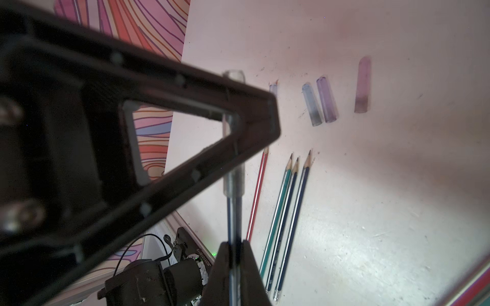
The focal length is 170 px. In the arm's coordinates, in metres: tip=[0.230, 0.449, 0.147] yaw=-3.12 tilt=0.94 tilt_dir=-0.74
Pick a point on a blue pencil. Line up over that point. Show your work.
Blue pencil: at (235, 217)
Where the gripper would land: (323, 214)
Offset right in the image: about 0.009 m, after correcting for the viewing angle (in raw pixels, the point is left of the landing spot)
Offset up in the image: about 0.020 m
Image right, in the arm's axes = (cos(yaw), sin(yaw)) = (cos(-3.12), sin(-3.12)) = (-1.000, -0.022)
Image up, in the arm's axes = (-sin(yaw), cos(yaw)) = (0.022, -1.000)
Move = offset right * image right + offset up * image up = 0.009 * (-1.000, -0.022) + 0.020 * (0.022, -1.000) = (-0.009, -0.020) m
New position = tip + move = (0.230, 0.449) + (-0.009, -0.020) = (0.221, 0.429) m
Distance to move = sqrt((-0.009)^2 + (-0.020)^2) = 0.022 m
Lined up before moving (within 0.02 m)? 0.022 >= 0.02, so no
